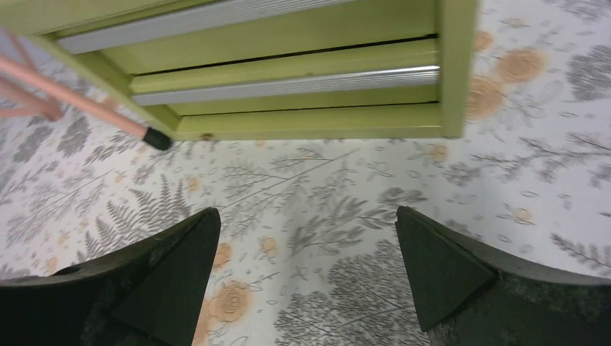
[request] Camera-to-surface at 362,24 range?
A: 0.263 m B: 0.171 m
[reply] B
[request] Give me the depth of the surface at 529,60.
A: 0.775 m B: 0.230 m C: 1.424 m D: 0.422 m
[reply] B
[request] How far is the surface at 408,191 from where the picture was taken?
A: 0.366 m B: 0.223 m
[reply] B
